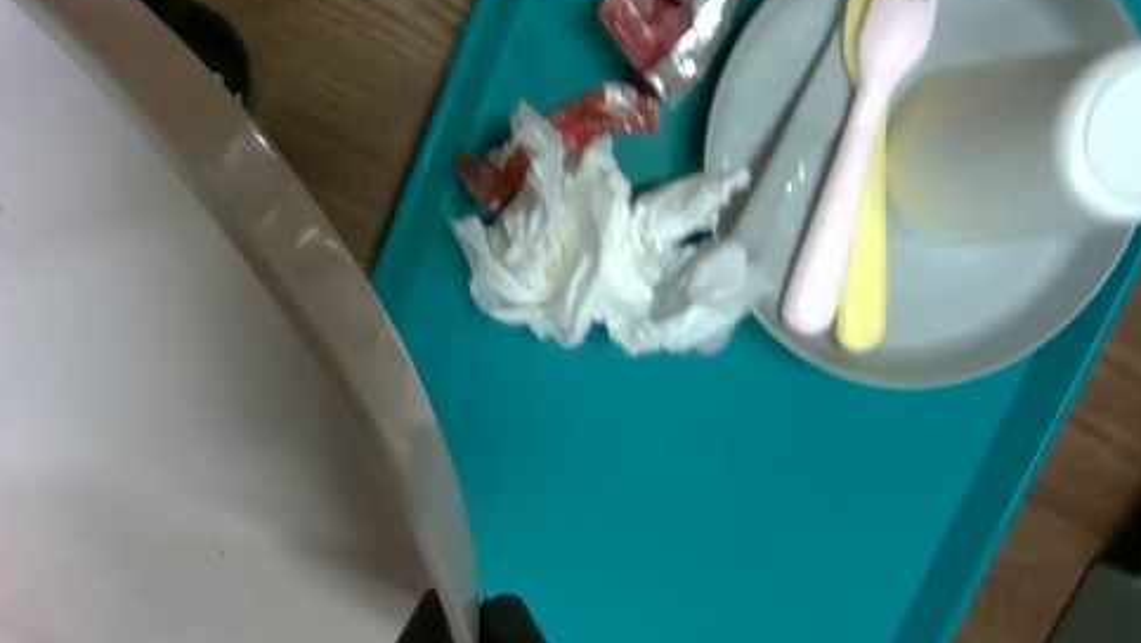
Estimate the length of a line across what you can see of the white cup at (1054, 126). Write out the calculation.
Actual size ≈ 6.2 cm
Edges: (1044, 54), (1069, 235)
Apparent size = sqrt((1069 - 1044)^2 + (235 - 54)^2) = 183 px
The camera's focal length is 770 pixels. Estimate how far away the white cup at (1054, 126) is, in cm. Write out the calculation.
Distance from the camera = focal length * actual size / apparent size = 770 * 6.2 / 183 = 26.1 cm
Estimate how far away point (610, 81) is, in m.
0.32
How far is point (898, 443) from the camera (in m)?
0.35
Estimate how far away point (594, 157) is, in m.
0.29
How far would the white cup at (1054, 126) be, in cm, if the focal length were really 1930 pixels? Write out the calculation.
Distance from the camera = focal length * actual size / apparent size = 1930 * 6.2 / 183 = 65.4 cm
